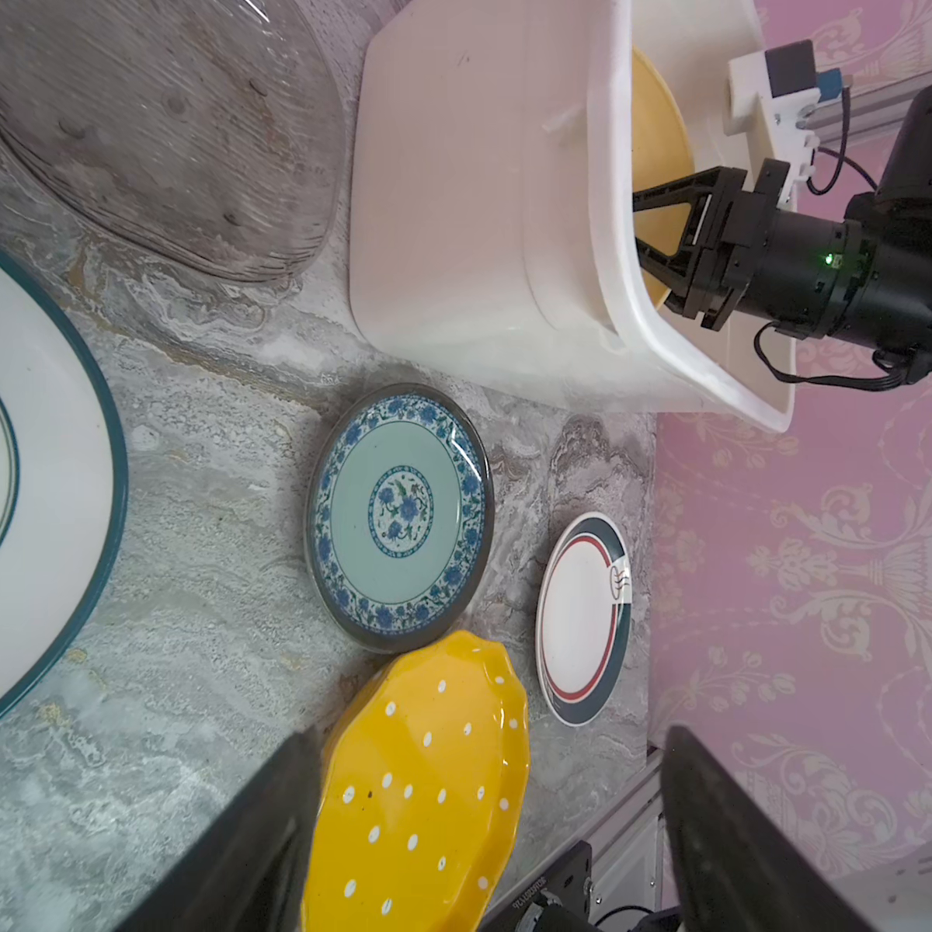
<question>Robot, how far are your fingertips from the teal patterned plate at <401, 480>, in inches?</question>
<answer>9.8 in.</answer>
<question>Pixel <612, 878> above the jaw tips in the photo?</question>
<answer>No.</answer>
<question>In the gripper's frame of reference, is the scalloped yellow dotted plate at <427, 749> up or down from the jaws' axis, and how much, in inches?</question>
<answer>9.0 in down.</answer>
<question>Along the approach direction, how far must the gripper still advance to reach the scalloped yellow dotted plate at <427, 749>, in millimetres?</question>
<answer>167 mm.</answer>
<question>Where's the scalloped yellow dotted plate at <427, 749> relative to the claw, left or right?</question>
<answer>Left.</answer>
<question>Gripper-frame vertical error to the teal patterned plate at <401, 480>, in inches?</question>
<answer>2.9 in down.</answer>
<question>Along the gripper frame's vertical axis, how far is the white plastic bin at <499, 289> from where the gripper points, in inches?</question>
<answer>1.8 in up.</answer>
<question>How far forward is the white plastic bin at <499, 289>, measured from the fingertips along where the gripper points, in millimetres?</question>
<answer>175 mm.</answer>
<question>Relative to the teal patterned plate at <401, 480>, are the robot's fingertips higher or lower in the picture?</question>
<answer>Lower.</answer>
